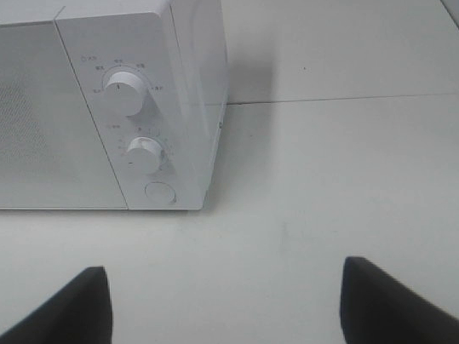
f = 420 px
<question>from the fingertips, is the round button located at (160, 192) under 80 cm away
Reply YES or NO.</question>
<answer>YES</answer>
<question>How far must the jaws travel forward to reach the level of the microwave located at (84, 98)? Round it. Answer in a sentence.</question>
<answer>I'd say 32 cm.</answer>
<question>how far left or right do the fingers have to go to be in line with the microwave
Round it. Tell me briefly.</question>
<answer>Just about 12 cm to the left.</answer>
